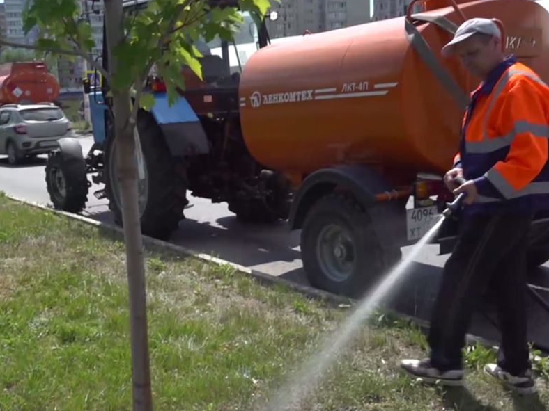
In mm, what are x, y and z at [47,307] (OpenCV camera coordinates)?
(-1626, 727, 5999)

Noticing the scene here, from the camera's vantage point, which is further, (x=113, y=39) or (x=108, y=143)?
(x=108, y=143)

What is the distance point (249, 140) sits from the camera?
7.54 meters

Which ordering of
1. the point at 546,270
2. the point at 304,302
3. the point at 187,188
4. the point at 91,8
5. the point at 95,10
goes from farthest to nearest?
the point at 187,188 > the point at 546,270 > the point at 304,302 > the point at 95,10 > the point at 91,8

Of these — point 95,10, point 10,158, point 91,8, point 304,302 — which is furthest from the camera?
point 10,158

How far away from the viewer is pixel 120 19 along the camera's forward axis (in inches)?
110

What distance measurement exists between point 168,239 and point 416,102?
411 centimetres

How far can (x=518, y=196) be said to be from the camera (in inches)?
159

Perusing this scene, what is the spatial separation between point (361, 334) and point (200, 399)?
1362 millimetres

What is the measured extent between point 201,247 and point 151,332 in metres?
3.76

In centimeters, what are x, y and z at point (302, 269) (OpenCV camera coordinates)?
(26, 60, 777)

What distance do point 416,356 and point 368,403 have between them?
797 mm

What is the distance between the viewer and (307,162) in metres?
7.07

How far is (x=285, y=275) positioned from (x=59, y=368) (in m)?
3.26

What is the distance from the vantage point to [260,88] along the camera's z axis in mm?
7168

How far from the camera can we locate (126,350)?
4.92 metres

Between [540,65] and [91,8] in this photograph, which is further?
[540,65]

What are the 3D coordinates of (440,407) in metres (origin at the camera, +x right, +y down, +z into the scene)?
(0.82, 0.99, 4.09)

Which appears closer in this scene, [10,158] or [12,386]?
[12,386]

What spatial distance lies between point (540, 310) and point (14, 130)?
1771 centimetres

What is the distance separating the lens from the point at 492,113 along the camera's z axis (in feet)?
13.1

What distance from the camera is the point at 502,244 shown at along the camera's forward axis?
162 inches

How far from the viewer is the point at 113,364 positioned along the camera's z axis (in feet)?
15.4
